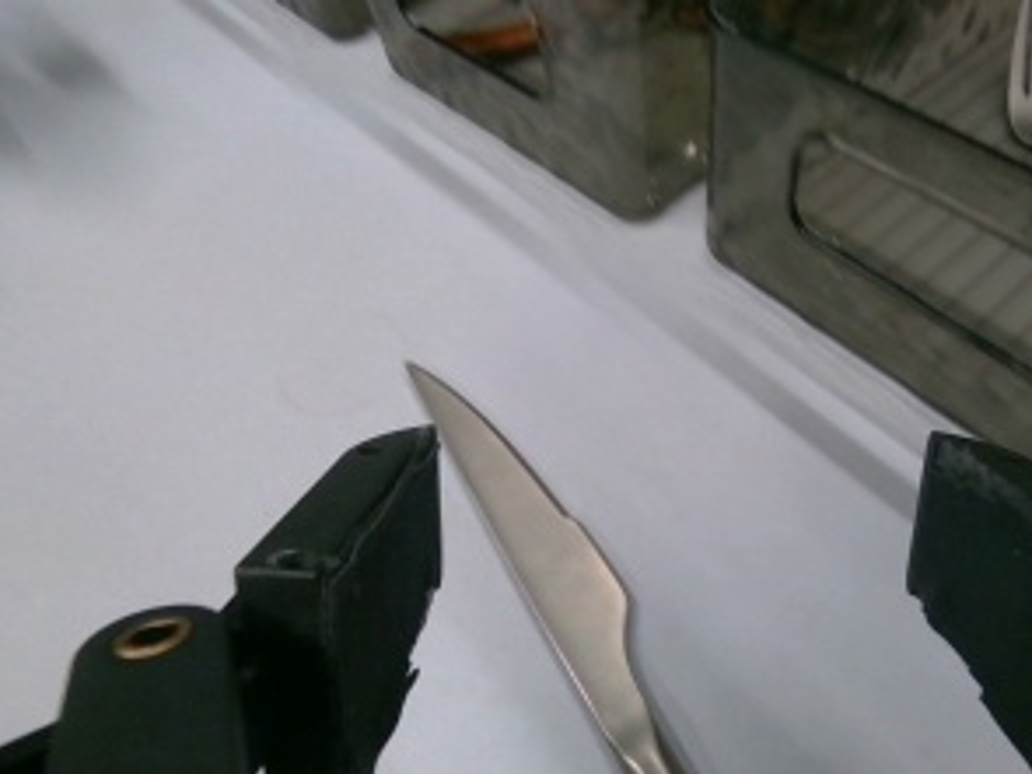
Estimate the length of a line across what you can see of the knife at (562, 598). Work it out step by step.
True size ~ 2.2 cm
Edges: (530, 616), (614, 571)
Apparent size = sqrt((614 - 530)**2 + (616 - 571)**2) = 95 px
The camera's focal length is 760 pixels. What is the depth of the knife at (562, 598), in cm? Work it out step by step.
Depth = focal length * true size / apparent size = 760 * 2.2 / 95 = 17.6 cm
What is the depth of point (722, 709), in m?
0.164
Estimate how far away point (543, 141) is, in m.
0.256
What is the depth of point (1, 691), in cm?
18.3
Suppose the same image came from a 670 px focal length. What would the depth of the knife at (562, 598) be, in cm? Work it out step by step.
Depth = focal length * true size / apparent size = 670 * 2.2 / 95 = 15.5 cm
